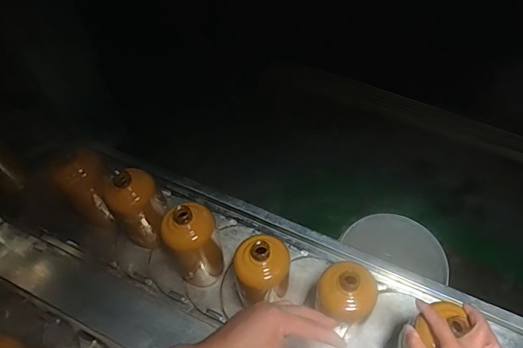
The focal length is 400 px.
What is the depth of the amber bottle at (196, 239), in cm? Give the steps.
Opposite edges: (182, 202), (202, 287)
Physical size ~ 14.1 cm
Apparent size = sqrt((202 - 182)**2 + (287 - 202)**2) = 87 px
Depth = focal length * physical size / apparent size = 400 * 14.1 / 87 = 64.8 cm
